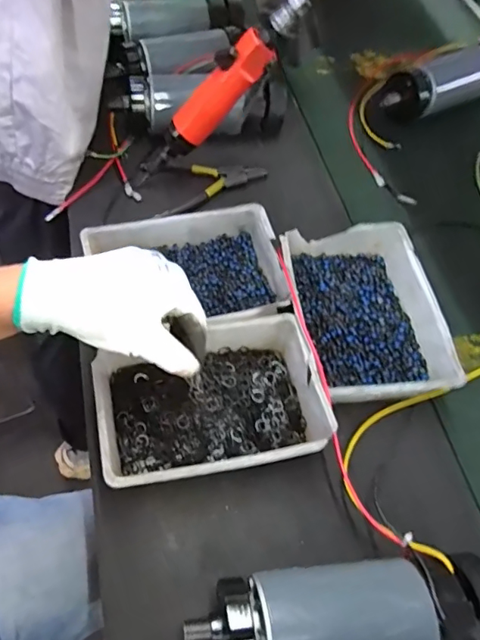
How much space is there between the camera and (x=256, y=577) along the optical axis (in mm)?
369

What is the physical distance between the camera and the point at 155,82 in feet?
2.232

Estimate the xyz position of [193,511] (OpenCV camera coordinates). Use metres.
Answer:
(-0.043, 0.174, 0.432)

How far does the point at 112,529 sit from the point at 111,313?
0.194 metres

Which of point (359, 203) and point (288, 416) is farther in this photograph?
point (359, 203)

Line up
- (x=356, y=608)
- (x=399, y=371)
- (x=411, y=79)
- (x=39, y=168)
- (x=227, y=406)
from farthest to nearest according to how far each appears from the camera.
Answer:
(x=411, y=79)
(x=39, y=168)
(x=399, y=371)
(x=227, y=406)
(x=356, y=608)

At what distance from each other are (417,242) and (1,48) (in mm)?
533

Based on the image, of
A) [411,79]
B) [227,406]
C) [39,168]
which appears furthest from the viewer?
[411,79]

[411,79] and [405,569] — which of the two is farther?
[411,79]

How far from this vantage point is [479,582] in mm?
379

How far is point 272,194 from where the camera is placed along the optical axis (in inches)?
31.09

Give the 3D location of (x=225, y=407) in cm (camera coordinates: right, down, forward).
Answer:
(-1.7, 8.6, 47.5)

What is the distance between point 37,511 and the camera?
0.561 m

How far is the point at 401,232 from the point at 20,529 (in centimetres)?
54.7

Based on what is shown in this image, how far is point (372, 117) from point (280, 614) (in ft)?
2.392

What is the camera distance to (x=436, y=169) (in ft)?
2.728

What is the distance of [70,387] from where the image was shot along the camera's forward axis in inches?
36.27

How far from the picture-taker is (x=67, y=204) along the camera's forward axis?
2.090ft

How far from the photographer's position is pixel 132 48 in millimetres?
739

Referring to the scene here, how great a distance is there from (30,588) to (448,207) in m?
0.676

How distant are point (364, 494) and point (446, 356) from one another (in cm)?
15.8

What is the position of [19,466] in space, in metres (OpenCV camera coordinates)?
(-0.574, 0.383, 1.201)
